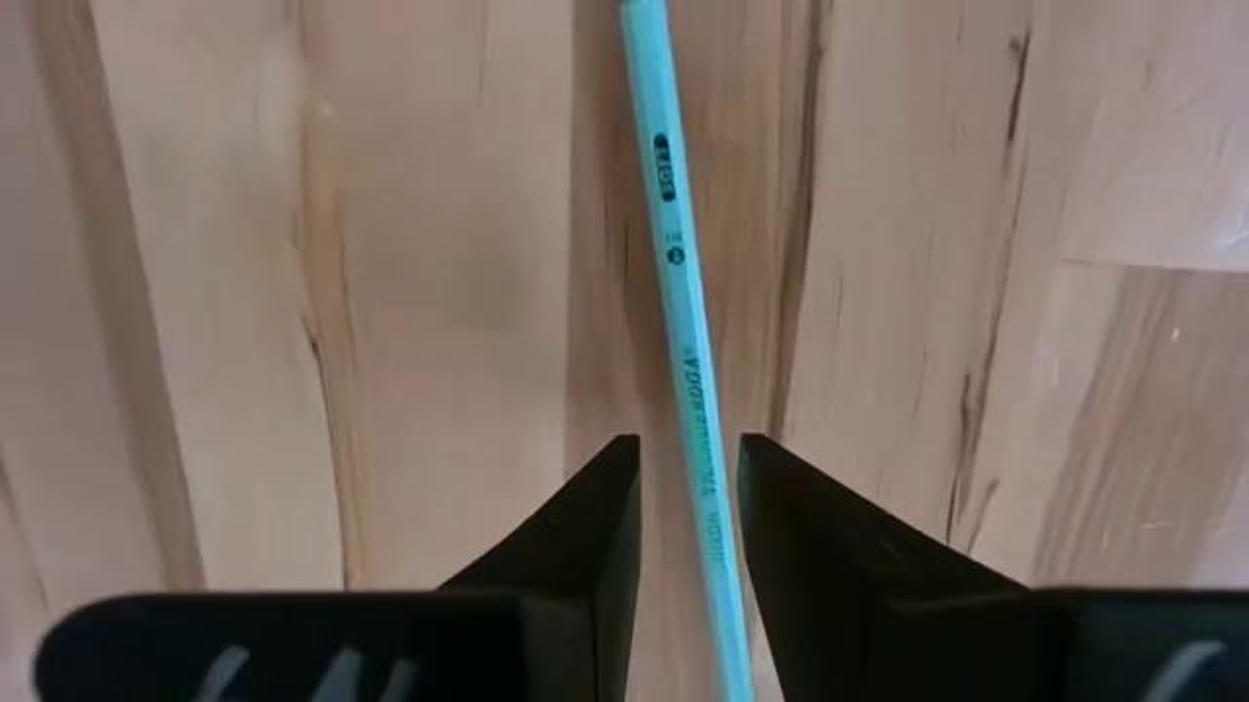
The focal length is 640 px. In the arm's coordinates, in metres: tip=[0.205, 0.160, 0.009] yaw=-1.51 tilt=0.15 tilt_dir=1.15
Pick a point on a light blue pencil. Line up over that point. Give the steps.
Light blue pencil: at (680, 334)
Going straight down, the gripper lands at: (701, 428)
Error right in the picture ~ -0.005 m
Error up in the picture ~ 0.018 m
Picture right, in the arm's axes = (cos(yaw), sin(yaw)) = (cos(-1.51), sin(-1.51)) = (0.061, -0.998)
Picture up, in the arm's axes = (-sin(yaw), cos(yaw)) = (0.998, 0.061)
Move = error right * picture right + error up * picture up = -0.005 * (0.061, -0.998) + 0.018 * (0.998, 0.061) = (0.018, 0.006) m
Goal = tip + move = (0.205, 0.160) + (0.018, 0.006) = (0.223, 0.166) m
Distance to move = sqrt(0.018**2 + 0.006**2) = 0.019 m
Lined up to begin with (within 0.02 m)? 0.019 < 0.02, so yes
